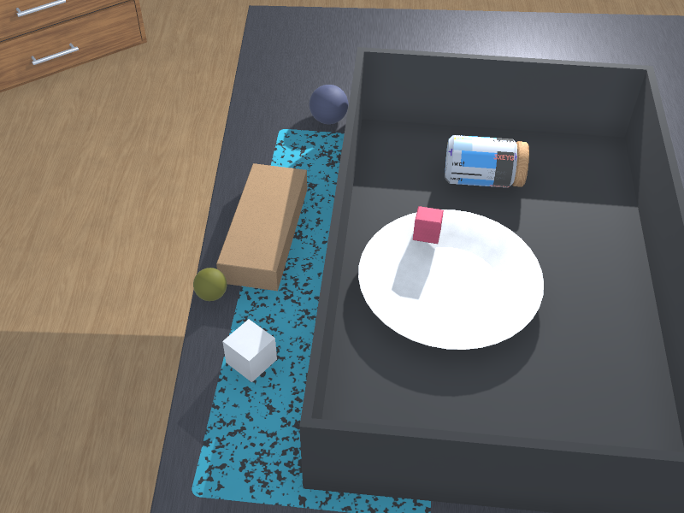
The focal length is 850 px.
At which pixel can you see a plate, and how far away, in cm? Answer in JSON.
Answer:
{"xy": [451, 281], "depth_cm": 103.2}

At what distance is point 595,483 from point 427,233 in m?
0.372

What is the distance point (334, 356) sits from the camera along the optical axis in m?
0.960

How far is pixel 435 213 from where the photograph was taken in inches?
41.16

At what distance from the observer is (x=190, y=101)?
2465 mm

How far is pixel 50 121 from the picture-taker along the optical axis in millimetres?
2398

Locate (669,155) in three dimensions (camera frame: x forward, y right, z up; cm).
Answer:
(102.0, 39.4, 12.2)

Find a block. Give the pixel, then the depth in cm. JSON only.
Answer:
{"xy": [250, 350], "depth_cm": 92.0}

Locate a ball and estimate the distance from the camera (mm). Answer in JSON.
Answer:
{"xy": [209, 284], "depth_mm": 989}

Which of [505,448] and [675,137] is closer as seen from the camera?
[505,448]

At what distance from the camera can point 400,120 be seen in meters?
1.242

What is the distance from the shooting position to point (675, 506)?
2.644ft

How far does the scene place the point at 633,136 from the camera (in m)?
1.173

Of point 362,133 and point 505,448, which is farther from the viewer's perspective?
point 362,133

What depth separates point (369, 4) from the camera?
9.252ft

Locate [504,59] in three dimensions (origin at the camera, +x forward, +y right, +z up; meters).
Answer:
(1.150, 0.221, 0.267)

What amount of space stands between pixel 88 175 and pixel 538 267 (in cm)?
154.4

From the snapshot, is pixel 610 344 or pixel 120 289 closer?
pixel 610 344

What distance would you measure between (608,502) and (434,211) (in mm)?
400

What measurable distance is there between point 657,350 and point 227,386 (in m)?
0.490

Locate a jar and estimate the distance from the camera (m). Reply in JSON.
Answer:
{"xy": [486, 162], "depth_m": 1.104}
